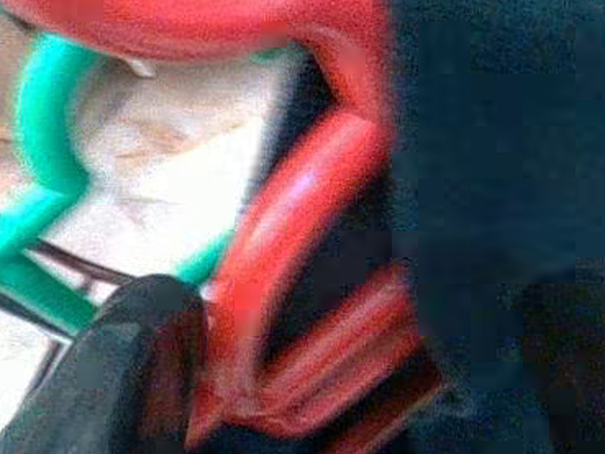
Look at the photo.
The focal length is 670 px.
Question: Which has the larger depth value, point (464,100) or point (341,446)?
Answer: Point (341,446).

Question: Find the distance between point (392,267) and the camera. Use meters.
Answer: 0.097 meters.

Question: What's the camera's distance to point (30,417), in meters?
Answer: 0.063 meters.

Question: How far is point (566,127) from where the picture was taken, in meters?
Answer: 0.094 meters.

